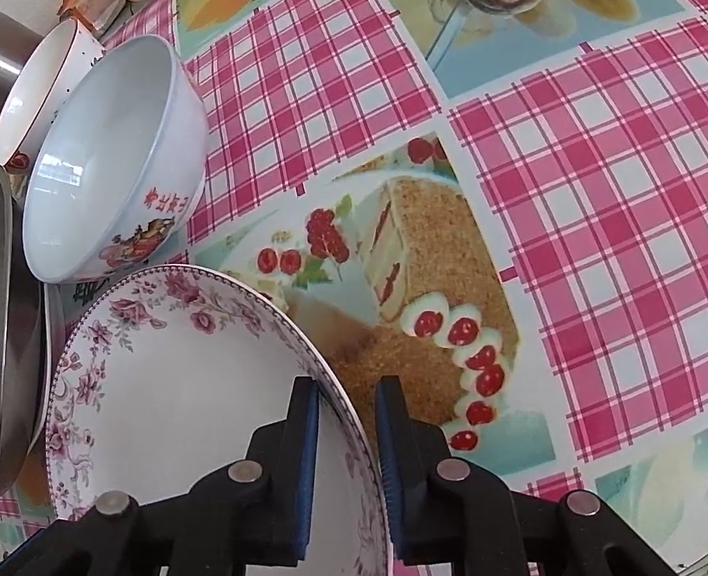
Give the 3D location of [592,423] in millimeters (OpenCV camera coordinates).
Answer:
(68, 39, 105)

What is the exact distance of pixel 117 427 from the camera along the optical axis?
172 mm

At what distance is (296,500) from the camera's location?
2.94 inches

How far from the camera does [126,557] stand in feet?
0.18

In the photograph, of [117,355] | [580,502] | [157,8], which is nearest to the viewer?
[580,502]

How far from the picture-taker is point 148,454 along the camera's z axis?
0.534 feet

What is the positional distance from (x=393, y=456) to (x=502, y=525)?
3.1 cm

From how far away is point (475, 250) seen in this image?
0.13 meters

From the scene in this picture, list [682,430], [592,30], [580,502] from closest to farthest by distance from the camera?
1. [580,502]
2. [682,430]
3. [592,30]

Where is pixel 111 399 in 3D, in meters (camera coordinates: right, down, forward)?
(-0.114, 0.053, 0.174)

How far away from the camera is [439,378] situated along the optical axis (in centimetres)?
12.7

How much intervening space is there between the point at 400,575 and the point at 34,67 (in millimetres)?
377

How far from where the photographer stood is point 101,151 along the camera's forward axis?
187 mm

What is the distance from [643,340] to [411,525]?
0.08 m

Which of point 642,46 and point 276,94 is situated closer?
point 642,46

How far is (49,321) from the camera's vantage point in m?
0.18

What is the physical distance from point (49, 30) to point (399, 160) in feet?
1.88

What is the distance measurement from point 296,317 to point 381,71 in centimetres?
10.2

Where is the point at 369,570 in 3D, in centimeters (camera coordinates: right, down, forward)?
(0.5, 8.1, 10.4)

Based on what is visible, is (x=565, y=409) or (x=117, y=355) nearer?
(x=565, y=409)

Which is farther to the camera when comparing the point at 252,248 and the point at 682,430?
the point at 252,248

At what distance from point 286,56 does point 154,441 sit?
0.608 feet

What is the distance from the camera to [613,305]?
108 millimetres
